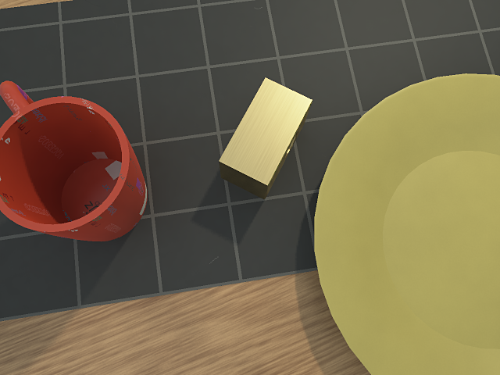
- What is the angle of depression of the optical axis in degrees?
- 76 degrees.
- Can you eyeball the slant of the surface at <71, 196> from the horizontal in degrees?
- 0 degrees.
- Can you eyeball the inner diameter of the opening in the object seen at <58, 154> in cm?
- 6.5 cm.
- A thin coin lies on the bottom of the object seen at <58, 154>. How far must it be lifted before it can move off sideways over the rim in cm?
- 7.8 cm.
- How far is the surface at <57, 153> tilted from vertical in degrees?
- 5 degrees.
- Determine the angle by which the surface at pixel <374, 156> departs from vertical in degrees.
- 64 degrees.
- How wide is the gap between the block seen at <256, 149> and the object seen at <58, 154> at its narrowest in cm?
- 4.7 cm.
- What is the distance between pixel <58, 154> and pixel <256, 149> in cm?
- 12.4 cm.
